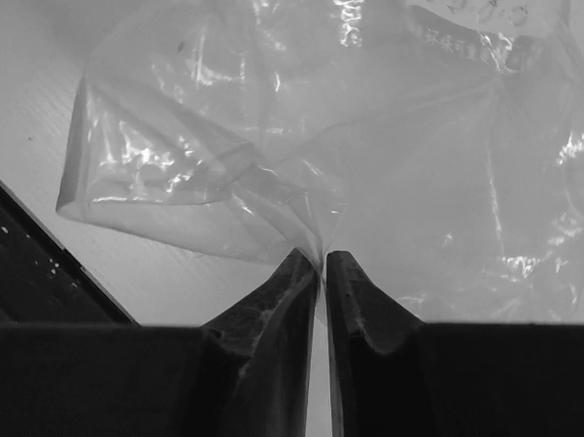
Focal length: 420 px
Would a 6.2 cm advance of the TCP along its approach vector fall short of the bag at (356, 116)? yes
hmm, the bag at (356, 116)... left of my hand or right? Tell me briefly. The answer is right.
